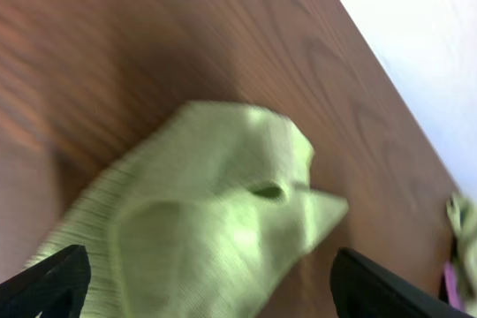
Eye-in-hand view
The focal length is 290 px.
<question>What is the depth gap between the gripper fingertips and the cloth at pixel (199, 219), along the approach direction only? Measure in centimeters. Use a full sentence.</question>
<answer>The along-axis distance from the fingertips to the cloth at pixel (199, 219) works out to 11.8 centimeters.</answer>
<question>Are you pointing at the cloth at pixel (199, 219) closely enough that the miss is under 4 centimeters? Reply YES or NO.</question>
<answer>NO</answer>
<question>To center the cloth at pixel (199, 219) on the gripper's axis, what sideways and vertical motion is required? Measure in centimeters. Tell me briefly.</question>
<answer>Go 0.7 centimeters to the left and 7.4 centimeters down.</answer>
